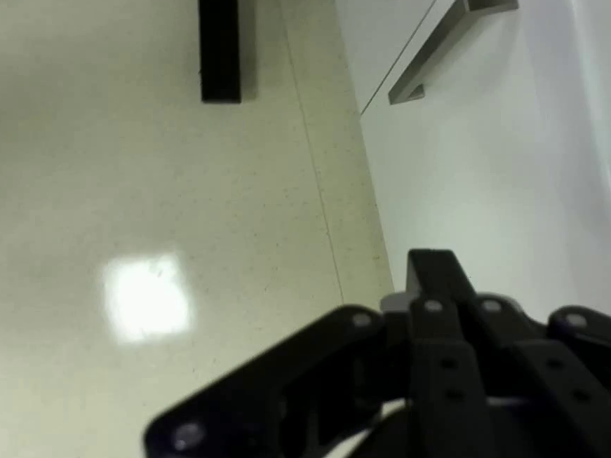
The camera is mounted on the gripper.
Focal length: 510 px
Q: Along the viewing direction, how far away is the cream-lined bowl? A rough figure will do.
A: I'd need a view that shows the cream-lined bowl, and this one doesn't.
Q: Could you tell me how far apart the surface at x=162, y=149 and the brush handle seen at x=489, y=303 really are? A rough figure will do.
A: I don't see any brush handle in this image.
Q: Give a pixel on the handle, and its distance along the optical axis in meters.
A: x=434, y=51, 0.33m
